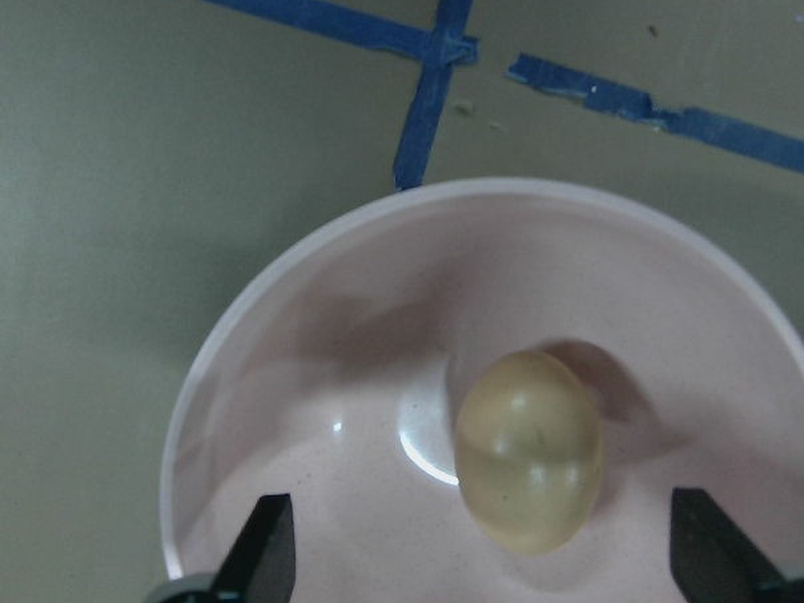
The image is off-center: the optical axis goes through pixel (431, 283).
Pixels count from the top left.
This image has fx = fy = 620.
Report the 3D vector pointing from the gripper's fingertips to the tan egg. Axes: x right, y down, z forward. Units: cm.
(1.3, -1.5, 0.2)
